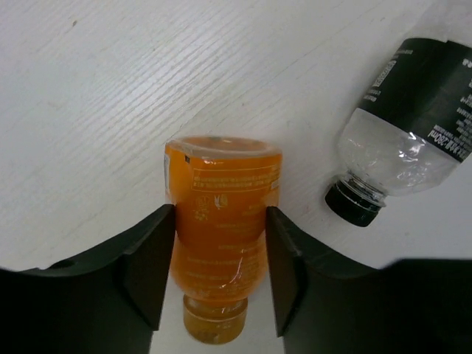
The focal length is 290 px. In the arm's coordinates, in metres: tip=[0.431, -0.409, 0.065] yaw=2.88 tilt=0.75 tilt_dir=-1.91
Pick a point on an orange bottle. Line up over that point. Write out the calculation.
Orange bottle: at (222, 180)
Going straight down, the gripper lands at: (220, 212)
Offset right in the image ~ 0.001 m
Offset up in the image ~ 0.019 m
Image right, in the arm's axes = (cos(yaw), sin(yaw)) = (cos(2.88), sin(2.88)) = (-0.966, 0.259)
Image up, in the arm's axes = (-sin(yaw), cos(yaw)) = (-0.259, -0.966)
Move = offset right * image right + offset up * image up = 0.001 * (-0.966, 0.259) + 0.019 * (-0.259, -0.966) = (-0.006, -0.018) m
Goal = tip + move = (0.431, -0.409) + (-0.006, -0.018) = (0.425, -0.427) m
Distance to move = sqrt((-0.006)**2 + (-0.018)**2) = 0.019 m
Already lined up (within 0.02 m)? 0.019 < 0.02, so yes
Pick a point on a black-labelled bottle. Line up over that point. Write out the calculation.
Black-labelled bottle: at (405, 138)
Going straight down, the gripper lands at: (220, 212)
Offset right in the image ~ 0.097 m
Offset up in the image ~ 0.037 m
Image right, in the arm's axes = (cos(yaw), sin(yaw)) = (cos(2.88), sin(2.88)) = (-0.966, 0.259)
Image up, in the arm's axes = (-sin(yaw), cos(yaw)) = (-0.259, -0.966)
Move = offset right * image right + offset up * image up = 0.097 * (-0.966, 0.259) + 0.037 * (-0.259, -0.966) = (-0.103, -0.011) m
Goal = tip + move = (0.431, -0.409) + (-0.103, -0.011) = (0.328, -0.420) m
Distance to move = sqrt((-0.103)**2 + (-0.011)**2) = 0.104 m
Already lined up (within 0.02 m)? 0.104 >= 0.02, so no
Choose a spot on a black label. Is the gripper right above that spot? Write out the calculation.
Black label: at (422, 92)
Going straight down, the gripper lands at: (220, 212)
Offset right in the image ~ 0.100 m
Offset up in the image ~ 0.060 m
Image right, in the arm's axes = (cos(yaw), sin(yaw)) = (cos(2.88), sin(2.88)) = (-0.966, 0.259)
Image up, in the arm's axes = (-sin(yaw), cos(yaw)) = (-0.259, -0.966)
Move = offset right * image right + offset up * image up = 0.100 * (-0.966, 0.259) + 0.060 * (-0.259, -0.966) = (-0.112, -0.032) m
Goal = tip + move = (0.431, -0.409) + (-0.112, -0.032) = (0.319, -0.441) m
Distance to move = sqrt((-0.112)**2 + (-0.032)**2) = 0.116 m
Lined up (within 0.02 m)? 0.116 >= 0.02, so no
